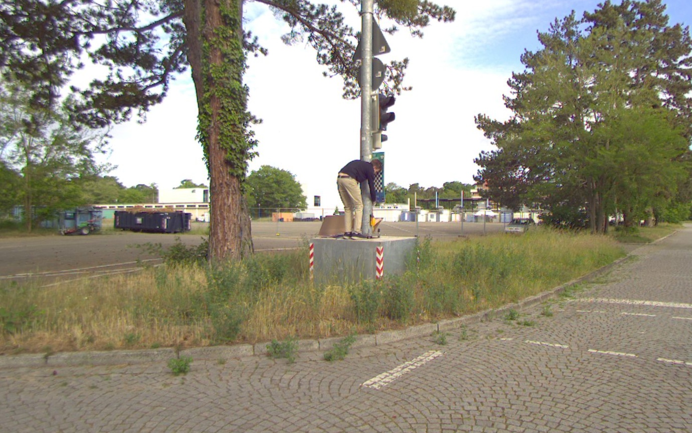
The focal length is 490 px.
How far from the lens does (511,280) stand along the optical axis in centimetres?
910

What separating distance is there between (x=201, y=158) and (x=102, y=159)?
21.6 m

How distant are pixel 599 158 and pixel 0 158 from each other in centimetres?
3387

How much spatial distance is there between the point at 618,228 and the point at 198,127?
37.5m

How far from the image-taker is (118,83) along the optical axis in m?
13.2

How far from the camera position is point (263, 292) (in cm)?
802

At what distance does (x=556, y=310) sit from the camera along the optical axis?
8.26 meters

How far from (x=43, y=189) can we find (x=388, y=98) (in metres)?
28.0

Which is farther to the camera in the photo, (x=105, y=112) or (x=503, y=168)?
(x=503, y=168)

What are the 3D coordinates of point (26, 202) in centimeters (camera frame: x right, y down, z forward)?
(-1782, -77, 2808)

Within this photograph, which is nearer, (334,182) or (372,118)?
(334,182)

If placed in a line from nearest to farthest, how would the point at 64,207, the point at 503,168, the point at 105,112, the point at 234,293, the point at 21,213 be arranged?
the point at 234,293 → the point at 105,112 → the point at 21,213 → the point at 64,207 → the point at 503,168

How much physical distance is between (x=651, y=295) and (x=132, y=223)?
122ft

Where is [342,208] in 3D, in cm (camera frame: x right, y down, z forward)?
(-6, -13, 835)

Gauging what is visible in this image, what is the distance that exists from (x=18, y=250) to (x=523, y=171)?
42.0 meters

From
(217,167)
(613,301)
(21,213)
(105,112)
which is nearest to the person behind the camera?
(613,301)

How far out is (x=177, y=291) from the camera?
7264 millimetres

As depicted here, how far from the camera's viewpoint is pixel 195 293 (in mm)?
6744

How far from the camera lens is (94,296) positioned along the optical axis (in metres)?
7.62

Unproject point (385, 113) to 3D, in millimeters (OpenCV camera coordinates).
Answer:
(679, -1677, 8390)

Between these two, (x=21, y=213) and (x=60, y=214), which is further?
(x=60, y=214)

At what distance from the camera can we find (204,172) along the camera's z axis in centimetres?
1001

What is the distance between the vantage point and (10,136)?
1151 inches
